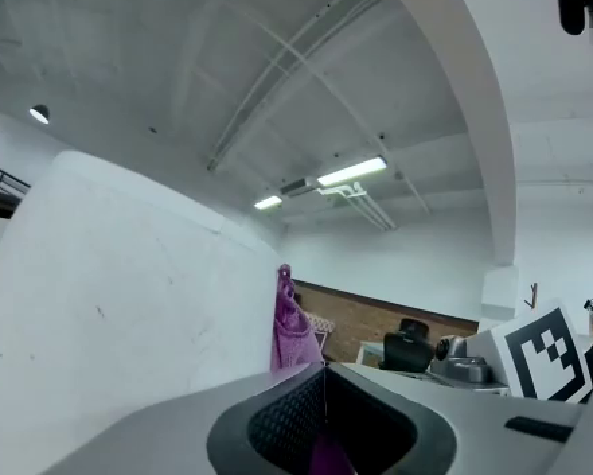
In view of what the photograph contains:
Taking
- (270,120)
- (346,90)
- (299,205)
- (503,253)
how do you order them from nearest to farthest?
1. (503,253)
2. (346,90)
3. (270,120)
4. (299,205)

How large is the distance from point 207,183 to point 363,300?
523.2 centimetres

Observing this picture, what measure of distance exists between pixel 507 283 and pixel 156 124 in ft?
24.327

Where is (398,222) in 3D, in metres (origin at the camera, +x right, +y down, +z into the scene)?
(1.929, -0.317, 3.575)

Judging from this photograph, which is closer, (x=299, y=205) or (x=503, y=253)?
(x=503, y=253)

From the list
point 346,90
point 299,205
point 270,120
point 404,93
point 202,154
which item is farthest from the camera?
point 202,154

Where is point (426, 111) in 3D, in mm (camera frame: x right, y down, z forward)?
(1499, -1580, 1980)

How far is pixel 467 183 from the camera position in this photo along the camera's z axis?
236.0cm

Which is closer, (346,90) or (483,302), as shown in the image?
(483,302)

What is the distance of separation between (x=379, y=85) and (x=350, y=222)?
9.768ft

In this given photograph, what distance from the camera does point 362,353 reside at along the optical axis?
2871mm

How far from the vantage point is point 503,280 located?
166.8 centimetres

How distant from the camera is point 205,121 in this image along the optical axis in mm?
3922

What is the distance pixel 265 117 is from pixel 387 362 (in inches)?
148.41

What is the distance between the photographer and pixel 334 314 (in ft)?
12.845

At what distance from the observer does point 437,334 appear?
2269mm

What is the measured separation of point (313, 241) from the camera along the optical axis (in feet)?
17.400

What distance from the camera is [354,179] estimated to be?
10.543ft

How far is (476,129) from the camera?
0.793m

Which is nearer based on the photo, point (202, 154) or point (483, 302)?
point (483, 302)

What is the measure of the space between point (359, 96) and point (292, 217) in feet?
13.497

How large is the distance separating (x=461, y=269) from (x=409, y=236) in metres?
1.112

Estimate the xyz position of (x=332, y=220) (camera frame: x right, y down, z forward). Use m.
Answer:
(0.905, -0.451, 5.066)
